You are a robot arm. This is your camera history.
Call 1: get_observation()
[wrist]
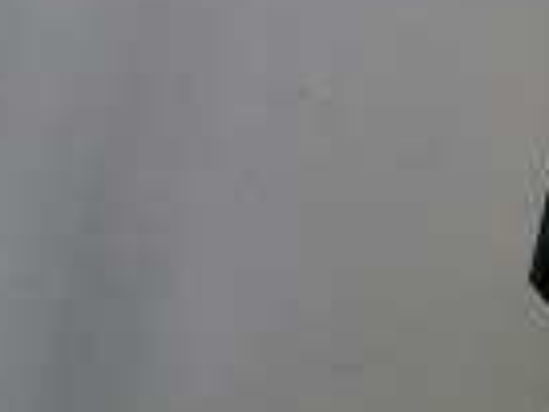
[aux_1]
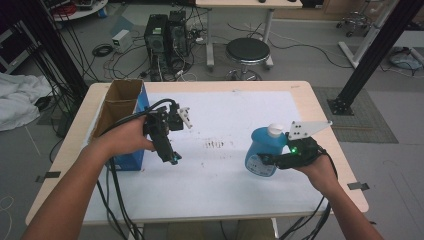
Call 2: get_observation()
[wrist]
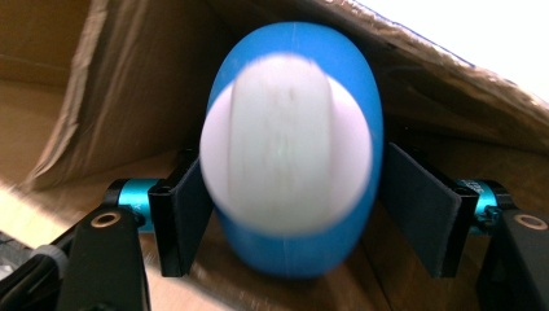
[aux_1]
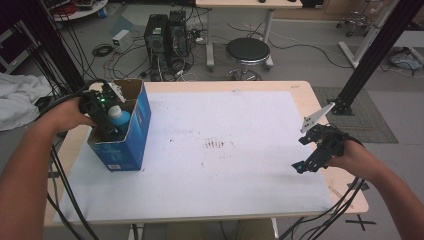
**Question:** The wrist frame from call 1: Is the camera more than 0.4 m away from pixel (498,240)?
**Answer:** no

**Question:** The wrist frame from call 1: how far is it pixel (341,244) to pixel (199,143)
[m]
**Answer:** 0.050 m

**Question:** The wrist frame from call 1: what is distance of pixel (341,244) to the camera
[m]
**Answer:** 0.271 m

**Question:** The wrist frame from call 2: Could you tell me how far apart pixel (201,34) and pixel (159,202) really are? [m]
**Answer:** 0.102 m

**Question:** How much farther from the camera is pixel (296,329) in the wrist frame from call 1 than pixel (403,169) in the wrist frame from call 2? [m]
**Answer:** 0.184 m

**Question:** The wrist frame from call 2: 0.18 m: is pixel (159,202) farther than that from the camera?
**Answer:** no

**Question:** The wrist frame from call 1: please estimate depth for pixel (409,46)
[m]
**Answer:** 0.265 m

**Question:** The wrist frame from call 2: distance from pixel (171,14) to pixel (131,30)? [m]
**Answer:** 0.022 m

